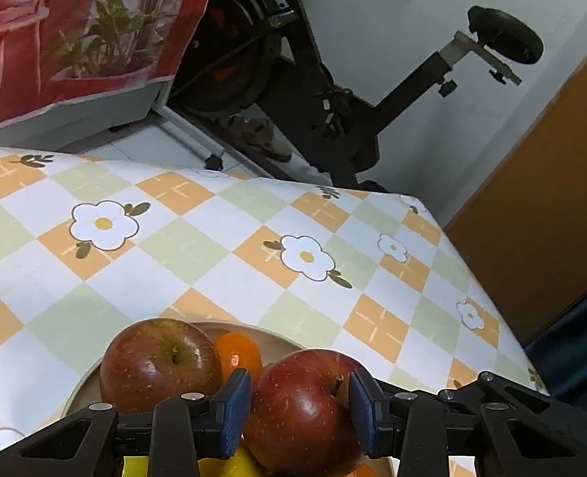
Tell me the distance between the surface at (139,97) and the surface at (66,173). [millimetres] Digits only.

926

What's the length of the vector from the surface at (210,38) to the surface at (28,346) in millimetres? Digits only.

1176

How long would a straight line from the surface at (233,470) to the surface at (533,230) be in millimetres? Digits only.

760

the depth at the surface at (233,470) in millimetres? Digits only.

147

